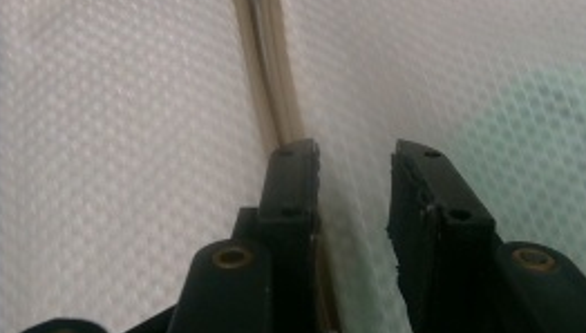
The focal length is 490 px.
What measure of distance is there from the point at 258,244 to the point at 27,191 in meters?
0.10

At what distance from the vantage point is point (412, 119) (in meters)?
0.14

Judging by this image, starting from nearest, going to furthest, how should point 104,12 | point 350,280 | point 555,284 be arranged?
point 555,284, point 350,280, point 104,12

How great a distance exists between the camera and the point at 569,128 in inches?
5.39

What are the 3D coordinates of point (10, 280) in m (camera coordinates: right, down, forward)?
(-0.077, 0.031, 0.135)

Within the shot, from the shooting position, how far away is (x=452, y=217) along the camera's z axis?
72 millimetres

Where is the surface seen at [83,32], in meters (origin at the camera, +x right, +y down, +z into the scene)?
(-0.065, -0.042, 0.153)

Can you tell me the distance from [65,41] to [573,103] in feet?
0.51

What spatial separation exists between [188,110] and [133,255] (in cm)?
4.4

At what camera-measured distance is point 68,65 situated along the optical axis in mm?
150

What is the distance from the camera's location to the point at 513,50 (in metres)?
0.15

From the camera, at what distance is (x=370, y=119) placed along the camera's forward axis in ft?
0.47

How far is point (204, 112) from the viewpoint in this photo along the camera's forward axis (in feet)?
0.48

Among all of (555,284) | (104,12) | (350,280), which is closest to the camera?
(555,284)

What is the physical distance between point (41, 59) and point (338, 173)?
0.320 ft

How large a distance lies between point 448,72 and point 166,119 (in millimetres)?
86

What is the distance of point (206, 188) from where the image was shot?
13.9cm

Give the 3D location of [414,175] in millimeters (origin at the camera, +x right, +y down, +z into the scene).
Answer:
(21, 2, 85)

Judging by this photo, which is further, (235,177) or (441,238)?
(235,177)

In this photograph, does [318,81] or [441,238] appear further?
[318,81]

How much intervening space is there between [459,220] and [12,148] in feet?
0.43

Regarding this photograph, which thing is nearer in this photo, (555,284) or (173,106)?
(555,284)

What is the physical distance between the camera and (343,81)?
146mm
